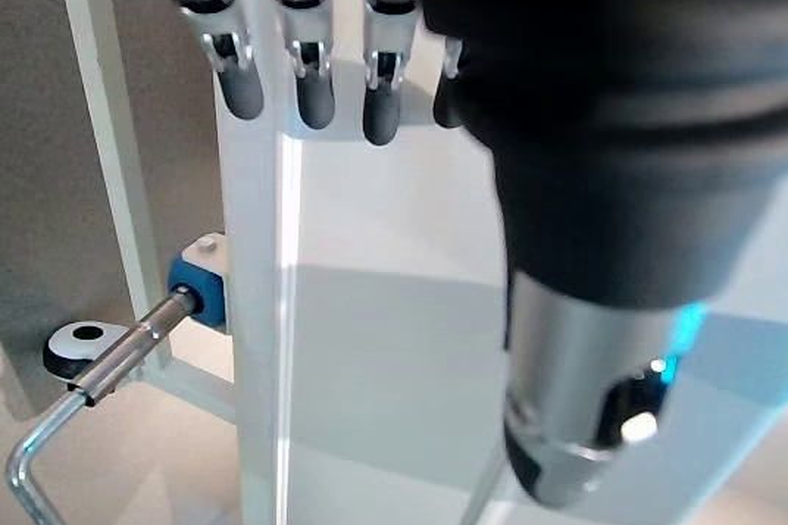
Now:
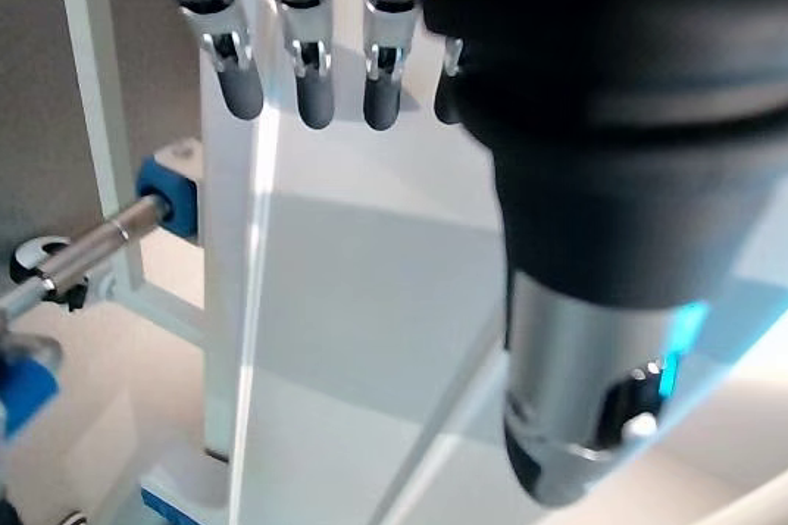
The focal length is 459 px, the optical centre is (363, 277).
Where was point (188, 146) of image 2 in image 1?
[213, 241]
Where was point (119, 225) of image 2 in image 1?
[151, 327]
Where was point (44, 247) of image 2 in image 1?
[75, 332]
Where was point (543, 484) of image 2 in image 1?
on the gripper
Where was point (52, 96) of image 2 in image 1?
[78, 190]
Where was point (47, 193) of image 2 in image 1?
[77, 281]
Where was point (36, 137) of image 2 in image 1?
[64, 230]
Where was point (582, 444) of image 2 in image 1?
on the gripper
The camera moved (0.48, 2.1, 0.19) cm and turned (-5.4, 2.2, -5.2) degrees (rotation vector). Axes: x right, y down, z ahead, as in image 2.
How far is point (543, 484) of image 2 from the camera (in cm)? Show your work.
In image 1: it moves with the camera, so can't triangulate
Depth by eye ≈ 8.9 cm
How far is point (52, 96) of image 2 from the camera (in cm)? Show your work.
In image 1: (78, 190)
Lens distortion: small
Without the rotation = (78, 190) rotated by (5.4, -2.2, 5.2) degrees = (57, 114)
Disparity in y = 114 - 96 = 18 px
Pixels from centre = 114 - 277 = -163 px
Depth = (focal length × move down - pixels from centre × move ahead) / disparity = (459 × 2.1 - (-163) × 0.19) / 18 = (963.9 - (-30.97)) / 18 = 994.87 / 18 = 55.3 cm
